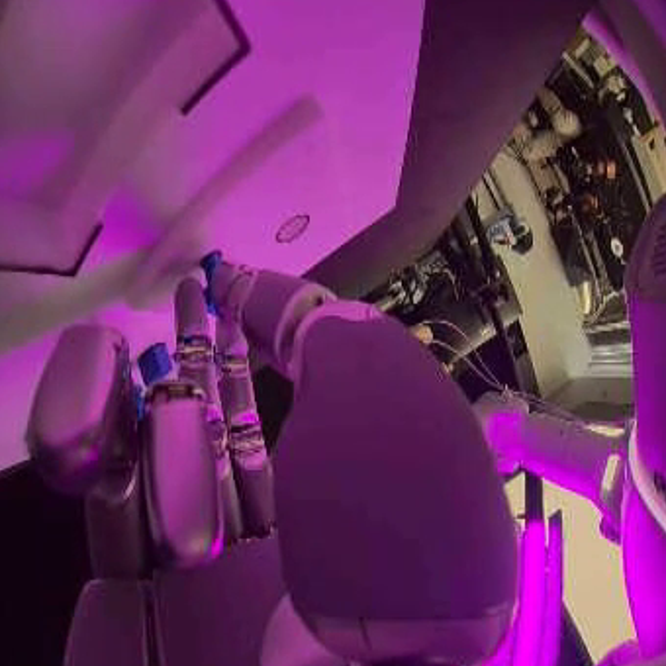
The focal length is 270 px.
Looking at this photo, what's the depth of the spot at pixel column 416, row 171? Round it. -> The depth is 20 cm.
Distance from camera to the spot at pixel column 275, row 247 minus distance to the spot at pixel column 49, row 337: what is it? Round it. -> Just about 8 cm.
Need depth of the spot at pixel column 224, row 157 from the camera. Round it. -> 8 cm or so.
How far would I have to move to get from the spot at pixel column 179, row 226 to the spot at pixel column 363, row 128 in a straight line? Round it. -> The distance is about 9 cm.
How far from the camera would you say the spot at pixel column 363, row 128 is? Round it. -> Looks like 12 cm.
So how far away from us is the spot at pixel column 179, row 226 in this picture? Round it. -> About 9 cm.
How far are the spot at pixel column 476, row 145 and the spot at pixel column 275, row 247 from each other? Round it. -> My estimate is 22 cm.
